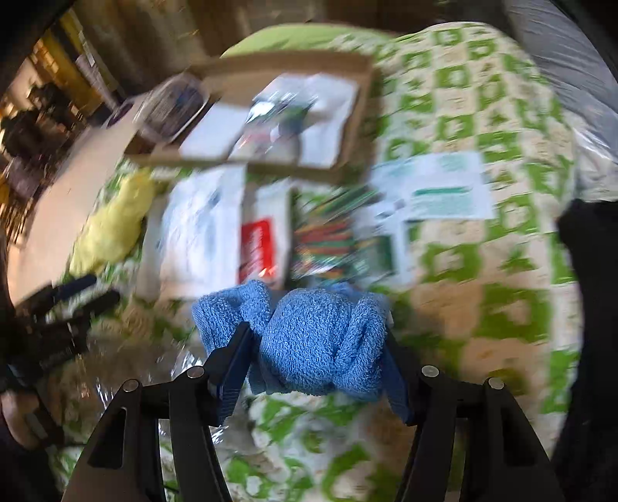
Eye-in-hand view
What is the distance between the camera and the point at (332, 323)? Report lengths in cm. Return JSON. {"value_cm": 9.9}
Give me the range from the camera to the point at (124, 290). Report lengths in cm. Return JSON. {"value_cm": 20.5}
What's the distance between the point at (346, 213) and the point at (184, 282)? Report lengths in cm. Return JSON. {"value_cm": 14.8}
